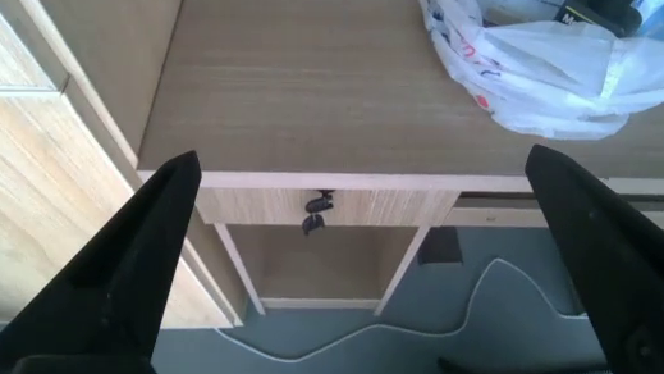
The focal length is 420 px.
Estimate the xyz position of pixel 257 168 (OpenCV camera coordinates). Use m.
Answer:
(-0.067, -0.016, 0.378)

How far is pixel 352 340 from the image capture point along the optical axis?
959mm

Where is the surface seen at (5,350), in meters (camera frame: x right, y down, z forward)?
(-0.054, 0.027, 0.068)

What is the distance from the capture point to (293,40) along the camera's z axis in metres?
0.462

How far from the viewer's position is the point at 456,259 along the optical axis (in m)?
1.064

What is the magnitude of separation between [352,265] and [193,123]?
0.585 m

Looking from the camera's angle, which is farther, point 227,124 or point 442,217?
point 442,217

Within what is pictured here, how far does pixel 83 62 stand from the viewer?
0.936ft

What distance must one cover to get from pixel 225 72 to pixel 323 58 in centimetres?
10.4

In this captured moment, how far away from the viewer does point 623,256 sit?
0.293ft

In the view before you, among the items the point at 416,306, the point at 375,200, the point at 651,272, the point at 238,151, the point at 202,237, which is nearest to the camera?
the point at 651,272

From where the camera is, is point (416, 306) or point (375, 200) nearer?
point (375, 200)

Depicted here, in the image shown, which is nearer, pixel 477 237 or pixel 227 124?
pixel 227 124

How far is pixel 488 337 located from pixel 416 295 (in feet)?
0.607

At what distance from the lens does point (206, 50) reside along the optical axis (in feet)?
1.470

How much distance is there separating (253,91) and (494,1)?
277 millimetres

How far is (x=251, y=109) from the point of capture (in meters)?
0.411

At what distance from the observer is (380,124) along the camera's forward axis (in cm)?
40.9

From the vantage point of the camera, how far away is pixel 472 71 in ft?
1.300

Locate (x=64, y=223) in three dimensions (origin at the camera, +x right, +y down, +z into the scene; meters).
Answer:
(-0.282, 0.039, 0.432)

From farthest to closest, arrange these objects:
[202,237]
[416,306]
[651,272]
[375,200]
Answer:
[416,306] > [202,237] > [375,200] > [651,272]

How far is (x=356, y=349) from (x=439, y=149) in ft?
2.244

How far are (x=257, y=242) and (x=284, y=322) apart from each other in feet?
0.872
